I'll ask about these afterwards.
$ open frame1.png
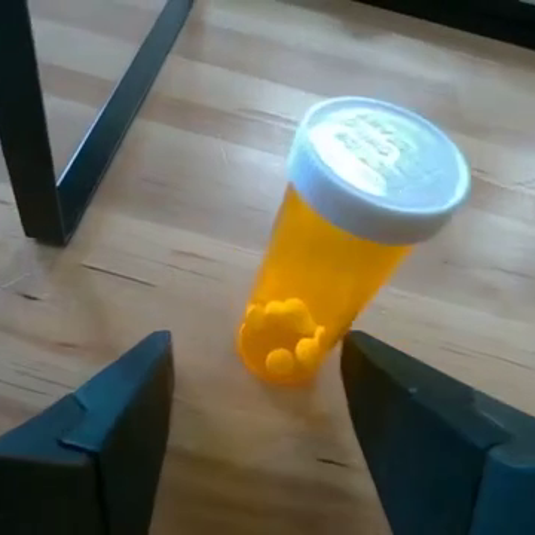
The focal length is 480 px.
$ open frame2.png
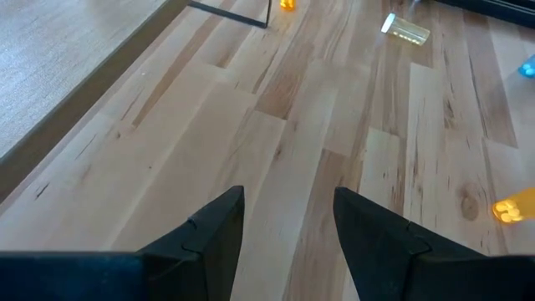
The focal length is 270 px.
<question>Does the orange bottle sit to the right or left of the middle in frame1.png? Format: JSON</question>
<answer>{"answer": "right"}</answer>
